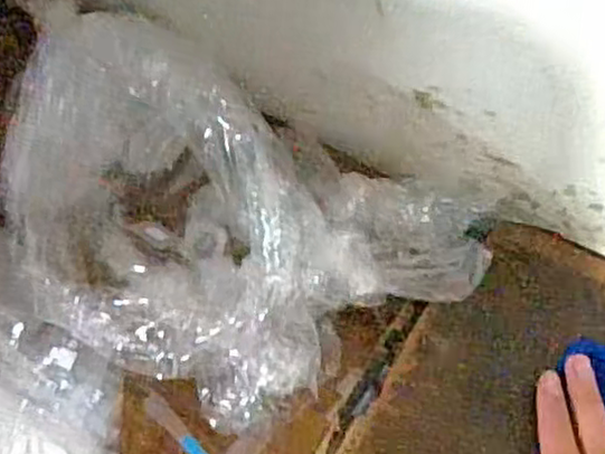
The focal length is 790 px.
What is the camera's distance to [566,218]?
0.48 metres

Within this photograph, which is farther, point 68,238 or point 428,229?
point 428,229

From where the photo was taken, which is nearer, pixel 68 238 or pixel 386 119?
pixel 68 238

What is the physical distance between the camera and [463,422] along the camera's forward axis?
17.38 inches

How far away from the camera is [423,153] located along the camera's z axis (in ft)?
1.60

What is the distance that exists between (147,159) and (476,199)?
0.20 meters

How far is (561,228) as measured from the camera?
500 millimetres

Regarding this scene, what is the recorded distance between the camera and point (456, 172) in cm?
48.5

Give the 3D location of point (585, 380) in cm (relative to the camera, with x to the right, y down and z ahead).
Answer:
(15.7, 8.6, 44.6)

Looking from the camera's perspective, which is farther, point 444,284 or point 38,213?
point 444,284

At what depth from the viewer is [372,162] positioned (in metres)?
0.50

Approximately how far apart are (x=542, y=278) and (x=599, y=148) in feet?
0.31

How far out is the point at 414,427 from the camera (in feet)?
1.44

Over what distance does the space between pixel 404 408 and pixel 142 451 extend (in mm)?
149

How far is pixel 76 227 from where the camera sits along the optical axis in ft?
1.44

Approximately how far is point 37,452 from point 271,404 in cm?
13.2

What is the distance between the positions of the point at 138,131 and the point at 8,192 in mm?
90

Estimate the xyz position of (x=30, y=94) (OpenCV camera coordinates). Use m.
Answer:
(-0.145, -0.071, 0.418)

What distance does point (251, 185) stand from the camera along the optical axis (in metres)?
0.46

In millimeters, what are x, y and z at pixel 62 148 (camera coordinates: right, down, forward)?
(-134, -44, 436)

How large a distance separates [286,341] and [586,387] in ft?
0.55
